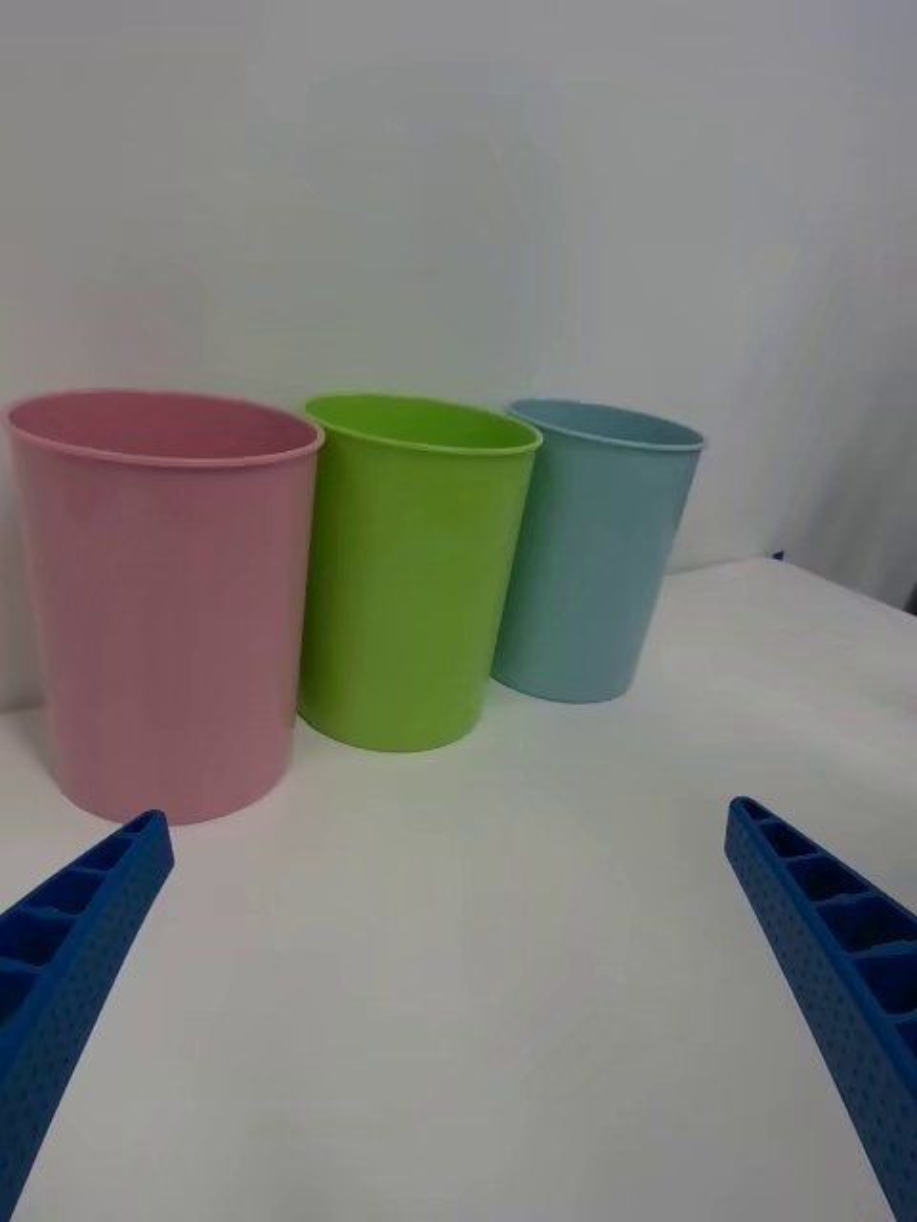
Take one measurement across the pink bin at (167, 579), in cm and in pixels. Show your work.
Real size ≈ 14.3 cm
Edge pixels: (34, 600), (303, 615)
Size in pixels = √((303 - 34)² + (615 - 600)²) = 269 px
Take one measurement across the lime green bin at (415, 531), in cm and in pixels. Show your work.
Real size ≈ 26.6 cm
Edge pixels: (416, 750), (423, 400)
Size in pixels = √((423 - 416)² + (750 - 400)²) = 350 px
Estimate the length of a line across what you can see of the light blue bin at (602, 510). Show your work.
Real size ≈ 26.2 cm
Edge pixels: (588, 701), (607, 407)
Size in pixels = √((607 - 588)² + (701 - 407)²) = 295 px
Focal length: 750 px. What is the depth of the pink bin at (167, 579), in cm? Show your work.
Distance = focal length · real size / size in pixels = 750 · 14.3 / 269 = 39.9 cm
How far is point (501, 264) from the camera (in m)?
0.611
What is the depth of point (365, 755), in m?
0.530
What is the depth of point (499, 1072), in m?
0.327
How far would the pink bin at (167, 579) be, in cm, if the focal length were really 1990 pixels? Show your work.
Distance = focal length · real size / size in pixels = 1990 · 14.3 / 269 = 105.8 cm
